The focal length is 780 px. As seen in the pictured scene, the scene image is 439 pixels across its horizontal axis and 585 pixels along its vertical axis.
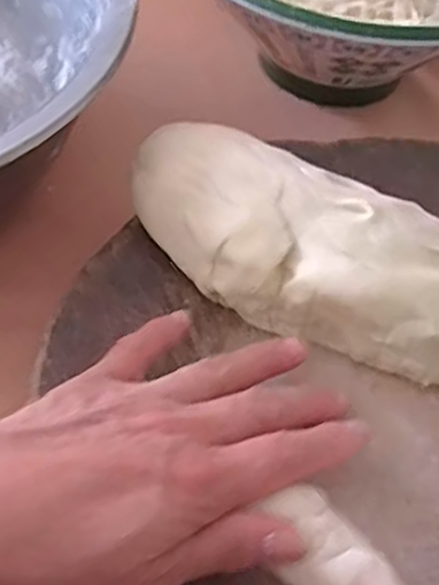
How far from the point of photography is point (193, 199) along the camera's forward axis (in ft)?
1.155

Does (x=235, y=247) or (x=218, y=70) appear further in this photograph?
(x=218, y=70)

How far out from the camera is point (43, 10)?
498 millimetres

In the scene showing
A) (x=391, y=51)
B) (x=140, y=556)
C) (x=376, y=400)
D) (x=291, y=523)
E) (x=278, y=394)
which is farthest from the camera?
(x=391, y=51)

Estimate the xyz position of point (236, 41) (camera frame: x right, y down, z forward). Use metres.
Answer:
(0.012, -0.183, 0.579)

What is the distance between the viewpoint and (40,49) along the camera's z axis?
50.2 centimetres

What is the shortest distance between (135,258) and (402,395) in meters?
0.139

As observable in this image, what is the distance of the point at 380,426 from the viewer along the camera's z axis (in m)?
0.327

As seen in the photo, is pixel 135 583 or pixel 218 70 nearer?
pixel 135 583

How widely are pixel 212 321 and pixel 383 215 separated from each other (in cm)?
8.8

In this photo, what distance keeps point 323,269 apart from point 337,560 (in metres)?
0.121

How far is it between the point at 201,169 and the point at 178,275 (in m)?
0.050

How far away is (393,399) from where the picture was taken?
1.109 ft

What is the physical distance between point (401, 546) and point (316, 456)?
0.051 metres

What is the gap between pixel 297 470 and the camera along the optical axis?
0.279 meters

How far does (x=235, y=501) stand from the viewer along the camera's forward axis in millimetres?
264

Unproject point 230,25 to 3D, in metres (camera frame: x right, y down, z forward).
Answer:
(0.008, -0.197, 0.587)

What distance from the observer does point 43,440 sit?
9.88 inches

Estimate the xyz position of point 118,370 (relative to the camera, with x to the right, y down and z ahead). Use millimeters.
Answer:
(-38, 30, 298)

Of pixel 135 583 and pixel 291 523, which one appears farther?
pixel 291 523

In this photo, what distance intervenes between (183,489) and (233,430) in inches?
1.48

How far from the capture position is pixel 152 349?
31.2cm

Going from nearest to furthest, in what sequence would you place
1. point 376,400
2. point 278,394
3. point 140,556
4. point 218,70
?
1. point 140,556
2. point 278,394
3. point 376,400
4. point 218,70
